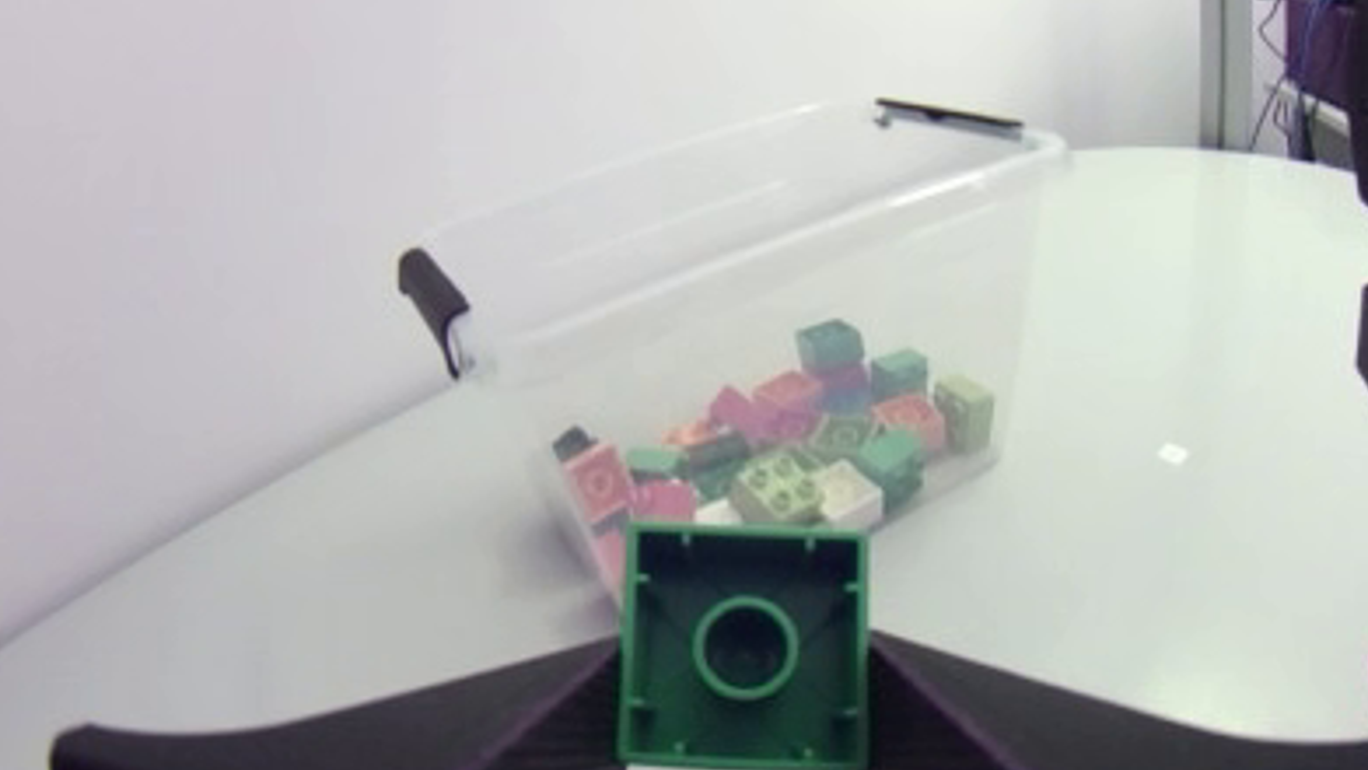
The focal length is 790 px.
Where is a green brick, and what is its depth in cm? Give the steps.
Pixel: (746, 649)
Edges: (739, 766), (749, 529)
Apparent size = √((749 − 739)² + (766 − 529)²) = 237 px
Actual size ≈ 3.1 cm
Distance = focal length × actual size ÷ apparent size = 790 × 3.1 ÷ 237 = 10.3 cm
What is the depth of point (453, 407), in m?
0.588
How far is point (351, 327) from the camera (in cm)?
55.9
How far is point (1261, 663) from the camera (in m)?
0.282
